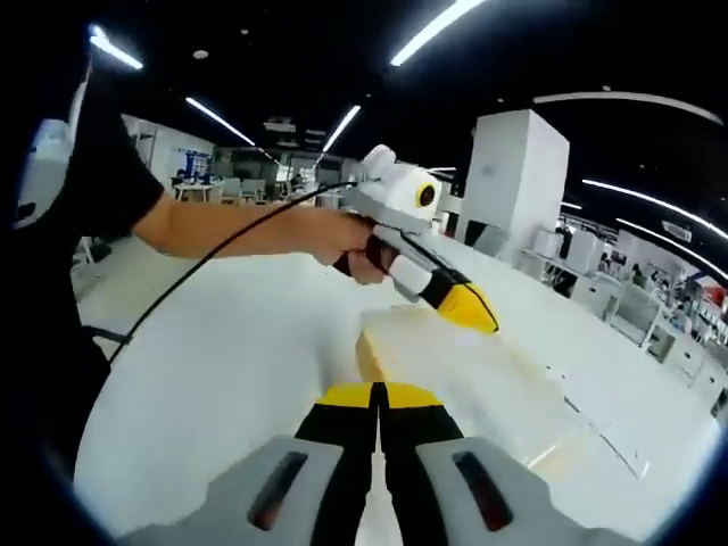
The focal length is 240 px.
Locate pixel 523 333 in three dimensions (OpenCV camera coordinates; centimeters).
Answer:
(29.2, 11.3, 40.8)

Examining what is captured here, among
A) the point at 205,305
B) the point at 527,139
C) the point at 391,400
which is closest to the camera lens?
the point at 391,400

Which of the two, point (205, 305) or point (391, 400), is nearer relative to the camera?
point (391, 400)

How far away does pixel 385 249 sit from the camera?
210 millimetres

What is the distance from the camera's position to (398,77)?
2472 mm

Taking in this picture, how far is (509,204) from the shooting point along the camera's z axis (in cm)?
254.8

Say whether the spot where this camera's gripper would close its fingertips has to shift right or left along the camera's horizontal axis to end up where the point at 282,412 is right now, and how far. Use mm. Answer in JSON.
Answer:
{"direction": "left", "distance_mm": 97}

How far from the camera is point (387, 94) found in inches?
119.59

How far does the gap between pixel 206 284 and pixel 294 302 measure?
0.577 ft

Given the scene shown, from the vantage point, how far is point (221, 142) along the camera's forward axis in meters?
4.85

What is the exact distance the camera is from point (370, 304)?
419 mm

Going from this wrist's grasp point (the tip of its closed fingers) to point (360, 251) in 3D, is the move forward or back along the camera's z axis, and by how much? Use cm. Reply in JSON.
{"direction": "forward", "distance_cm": 11.4}

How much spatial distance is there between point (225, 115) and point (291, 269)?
6.05 m

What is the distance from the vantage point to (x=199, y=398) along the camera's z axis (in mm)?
156

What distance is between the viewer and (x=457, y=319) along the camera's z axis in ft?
0.59

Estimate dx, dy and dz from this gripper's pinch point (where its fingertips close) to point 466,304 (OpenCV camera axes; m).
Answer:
(0.057, -0.035, 0.049)

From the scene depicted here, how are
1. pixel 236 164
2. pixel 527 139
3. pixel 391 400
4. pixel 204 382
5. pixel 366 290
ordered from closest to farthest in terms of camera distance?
pixel 391 400
pixel 204 382
pixel 366 290
pixel 527 139
pixel 236 164

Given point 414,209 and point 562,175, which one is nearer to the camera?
point 414,209

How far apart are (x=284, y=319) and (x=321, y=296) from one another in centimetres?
10.1

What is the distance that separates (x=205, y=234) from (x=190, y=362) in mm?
140

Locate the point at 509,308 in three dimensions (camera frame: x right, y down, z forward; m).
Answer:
(0.319, 0.076, 0.520)

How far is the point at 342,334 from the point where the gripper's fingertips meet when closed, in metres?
0.20

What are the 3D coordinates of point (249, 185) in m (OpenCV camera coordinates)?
(-3.457, -2.472, 5.473)

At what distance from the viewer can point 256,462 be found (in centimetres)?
4.4

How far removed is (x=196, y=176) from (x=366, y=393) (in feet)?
23.47

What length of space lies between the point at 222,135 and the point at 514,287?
7.35 meters

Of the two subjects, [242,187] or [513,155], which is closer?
[513,155]
